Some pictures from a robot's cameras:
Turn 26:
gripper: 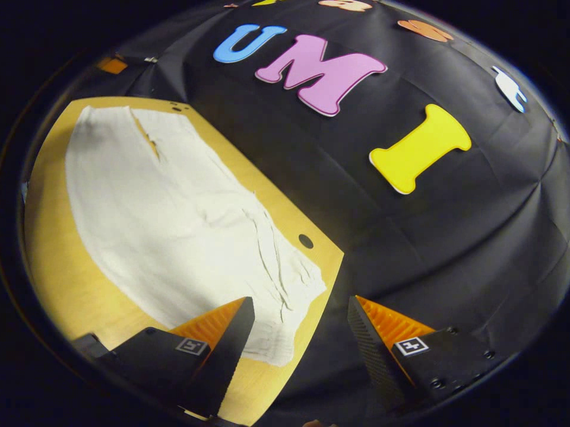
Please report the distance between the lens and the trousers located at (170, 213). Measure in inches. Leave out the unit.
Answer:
11.0
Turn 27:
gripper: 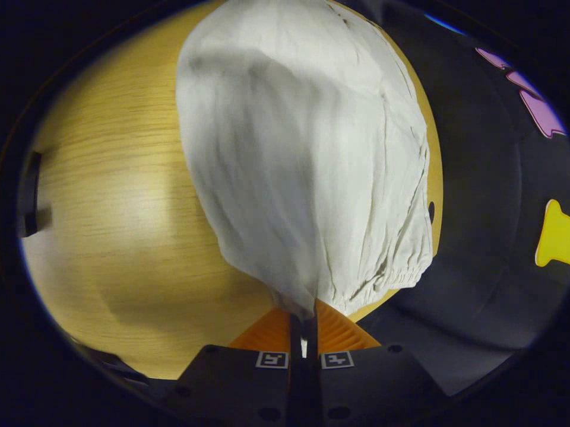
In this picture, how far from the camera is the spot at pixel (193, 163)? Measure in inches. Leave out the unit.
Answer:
4.1
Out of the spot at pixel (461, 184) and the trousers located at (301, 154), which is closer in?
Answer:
trousers located at (301, 154)
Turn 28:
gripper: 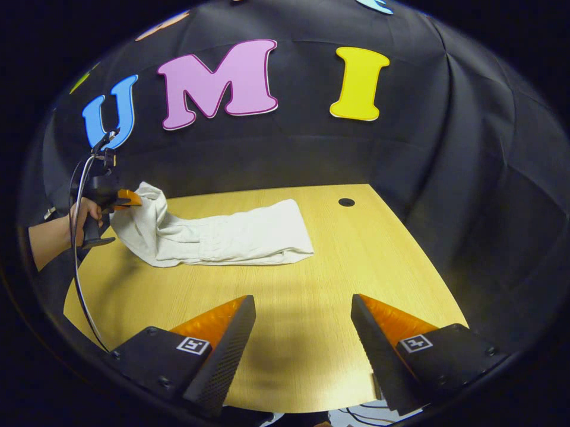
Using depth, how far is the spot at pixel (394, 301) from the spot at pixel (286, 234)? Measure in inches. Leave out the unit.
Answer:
11.4
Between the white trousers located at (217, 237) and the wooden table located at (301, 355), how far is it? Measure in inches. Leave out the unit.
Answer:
14.3
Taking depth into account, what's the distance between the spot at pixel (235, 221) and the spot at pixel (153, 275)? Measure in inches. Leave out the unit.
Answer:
11.5
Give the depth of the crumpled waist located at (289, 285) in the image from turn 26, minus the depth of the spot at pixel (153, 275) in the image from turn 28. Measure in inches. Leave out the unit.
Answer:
-2.2
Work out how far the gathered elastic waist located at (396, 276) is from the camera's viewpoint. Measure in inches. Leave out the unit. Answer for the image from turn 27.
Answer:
8.2
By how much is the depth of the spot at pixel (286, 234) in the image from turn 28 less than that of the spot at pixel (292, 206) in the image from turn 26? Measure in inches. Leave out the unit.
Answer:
8.2
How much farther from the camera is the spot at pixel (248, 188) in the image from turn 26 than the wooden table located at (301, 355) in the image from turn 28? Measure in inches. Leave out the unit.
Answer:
12.3
